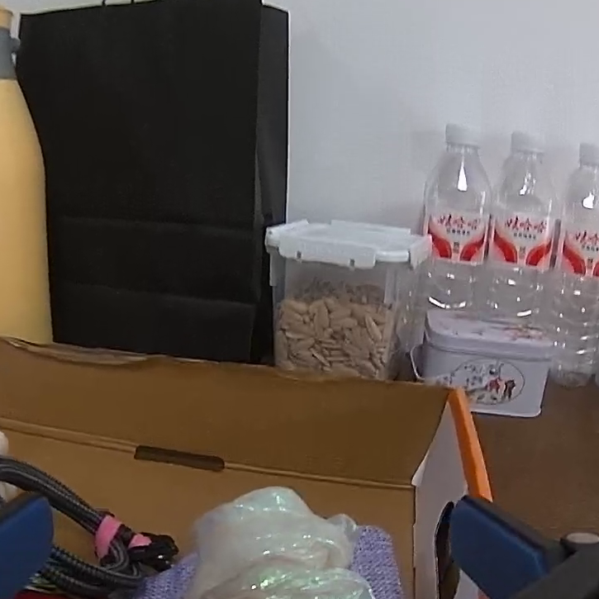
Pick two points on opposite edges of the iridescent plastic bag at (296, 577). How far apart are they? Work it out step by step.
Actual size ~ 5.0 cm
Edge pixels: (194, 577), (360, 577)
Size in the image = 360 - 194 = 166 px
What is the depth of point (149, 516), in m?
0.328
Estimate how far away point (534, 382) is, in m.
0.458
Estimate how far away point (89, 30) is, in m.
0.487
